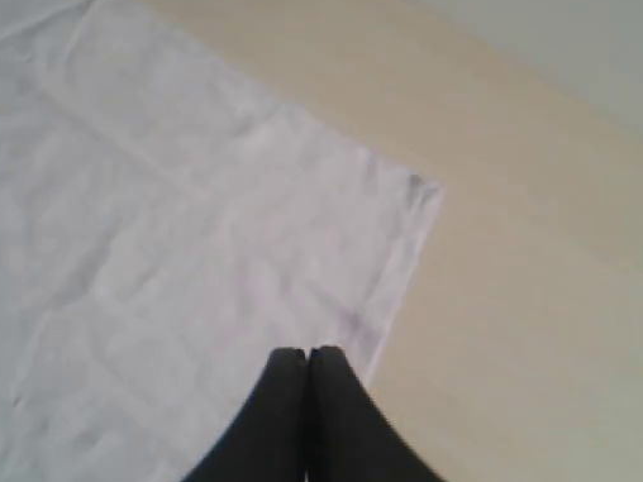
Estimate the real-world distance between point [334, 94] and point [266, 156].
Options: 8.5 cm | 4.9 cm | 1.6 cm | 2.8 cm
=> 8.5 cm
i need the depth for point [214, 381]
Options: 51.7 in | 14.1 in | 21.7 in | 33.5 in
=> 14.1 in
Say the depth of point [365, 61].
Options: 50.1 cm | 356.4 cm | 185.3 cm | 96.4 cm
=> 50.1 cm
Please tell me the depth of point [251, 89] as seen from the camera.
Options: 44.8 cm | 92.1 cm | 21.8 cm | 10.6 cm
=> 44.8 cm
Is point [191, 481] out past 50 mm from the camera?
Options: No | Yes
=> Yes
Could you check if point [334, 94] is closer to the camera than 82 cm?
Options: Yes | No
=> Yes
